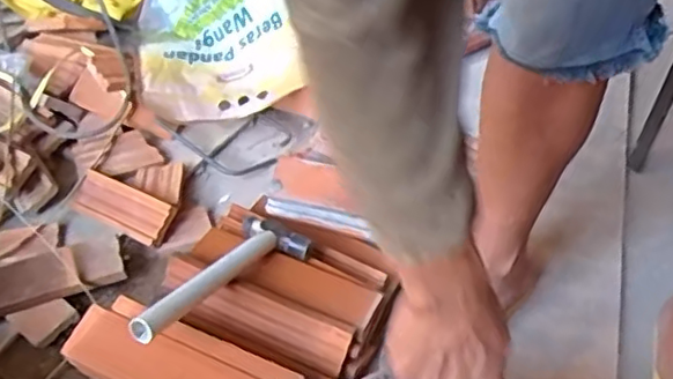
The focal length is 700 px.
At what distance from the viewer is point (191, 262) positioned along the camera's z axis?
2.657 ft

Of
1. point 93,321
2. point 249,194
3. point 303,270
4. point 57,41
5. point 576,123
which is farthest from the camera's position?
point 57,41

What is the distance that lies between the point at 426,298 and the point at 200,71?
67.1 cm

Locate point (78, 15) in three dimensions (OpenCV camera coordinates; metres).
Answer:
(-0.412, -0.277, 1.121)

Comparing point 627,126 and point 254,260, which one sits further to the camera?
point 627,126

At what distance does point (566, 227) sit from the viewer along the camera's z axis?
919 mm

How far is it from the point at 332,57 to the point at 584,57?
1.090ft

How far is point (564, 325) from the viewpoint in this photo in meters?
0.84

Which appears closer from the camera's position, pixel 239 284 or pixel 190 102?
pixel 239 284

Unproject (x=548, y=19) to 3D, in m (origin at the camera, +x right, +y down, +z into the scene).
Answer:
(0.174, -0.140, 0.575)

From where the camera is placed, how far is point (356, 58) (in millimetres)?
354

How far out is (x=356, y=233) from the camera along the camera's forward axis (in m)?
0.90

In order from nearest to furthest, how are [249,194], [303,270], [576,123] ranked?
[576,123], [303,270], [249,194]

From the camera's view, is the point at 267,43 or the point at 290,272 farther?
the point at 267,43

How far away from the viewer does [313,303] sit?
0.79 meters

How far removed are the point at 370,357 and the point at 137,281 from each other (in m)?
0.32

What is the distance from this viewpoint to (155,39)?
1.08 m

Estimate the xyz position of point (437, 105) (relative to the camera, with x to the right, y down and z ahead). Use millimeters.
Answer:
(55, -46, 384)

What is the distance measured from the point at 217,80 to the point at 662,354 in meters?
0.69

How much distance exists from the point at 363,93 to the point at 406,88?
0.074 ft

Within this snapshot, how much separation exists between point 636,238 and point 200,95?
2.086ft

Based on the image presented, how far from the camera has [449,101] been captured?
38.9cm

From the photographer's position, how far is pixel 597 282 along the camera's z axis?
869 millimetres
